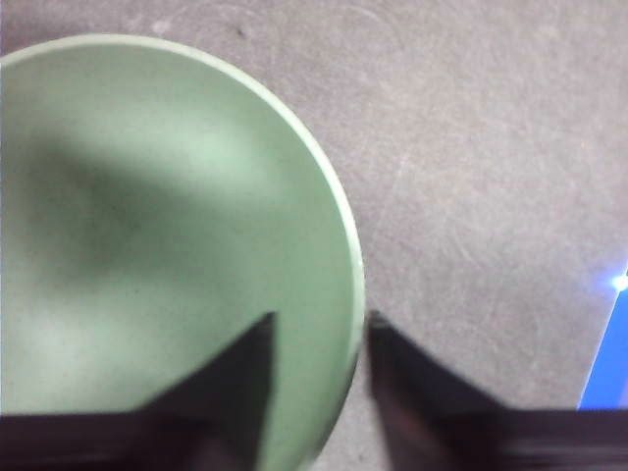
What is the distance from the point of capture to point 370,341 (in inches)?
4.69

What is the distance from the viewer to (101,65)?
134 millimetres

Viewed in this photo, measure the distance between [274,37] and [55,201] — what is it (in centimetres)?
14.7

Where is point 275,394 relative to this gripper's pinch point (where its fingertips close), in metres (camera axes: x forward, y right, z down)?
(0.034, -0.017, 0.026)

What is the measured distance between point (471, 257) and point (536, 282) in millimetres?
40

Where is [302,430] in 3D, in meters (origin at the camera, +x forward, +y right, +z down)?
(0.138, -0.006, 0.060)

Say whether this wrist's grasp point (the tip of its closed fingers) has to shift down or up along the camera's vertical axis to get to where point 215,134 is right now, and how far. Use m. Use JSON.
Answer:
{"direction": "up", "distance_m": 0.066}

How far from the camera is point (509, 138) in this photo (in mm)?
260

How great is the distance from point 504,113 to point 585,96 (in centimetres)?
5.0

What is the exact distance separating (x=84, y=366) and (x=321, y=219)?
0.121 metres

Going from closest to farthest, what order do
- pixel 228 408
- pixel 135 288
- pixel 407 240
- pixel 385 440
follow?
pixel 228 408
pixel 385 440
pixel 135 288
pixel 407 240

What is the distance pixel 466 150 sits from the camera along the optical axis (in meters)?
0.257

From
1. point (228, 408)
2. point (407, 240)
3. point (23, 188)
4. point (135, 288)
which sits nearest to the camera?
point (228, 408)

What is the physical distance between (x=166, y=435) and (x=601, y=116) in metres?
0.292

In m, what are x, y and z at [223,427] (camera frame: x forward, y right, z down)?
(0.084, -0.018, 0.036)

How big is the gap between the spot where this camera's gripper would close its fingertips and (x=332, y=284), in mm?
28

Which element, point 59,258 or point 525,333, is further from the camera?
point 525,333

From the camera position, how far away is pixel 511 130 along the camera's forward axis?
0.853 feet

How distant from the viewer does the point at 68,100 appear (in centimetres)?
14.4

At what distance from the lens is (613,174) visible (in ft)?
0.863

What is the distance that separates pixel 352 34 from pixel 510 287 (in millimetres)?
171

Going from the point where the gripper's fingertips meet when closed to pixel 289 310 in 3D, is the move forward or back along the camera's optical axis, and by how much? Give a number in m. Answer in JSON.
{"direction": "forward", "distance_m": 0.045}

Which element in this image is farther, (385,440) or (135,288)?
(135,288)

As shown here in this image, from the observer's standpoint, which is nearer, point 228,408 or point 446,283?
point 228,408

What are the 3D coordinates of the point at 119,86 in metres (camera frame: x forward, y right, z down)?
(0.144, -0.065, -0.048)

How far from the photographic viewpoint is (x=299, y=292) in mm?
164

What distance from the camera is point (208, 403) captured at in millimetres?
82
